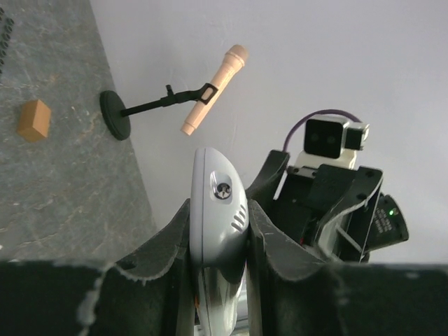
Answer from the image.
The estimate for the length of the orange-brown block is two inches.
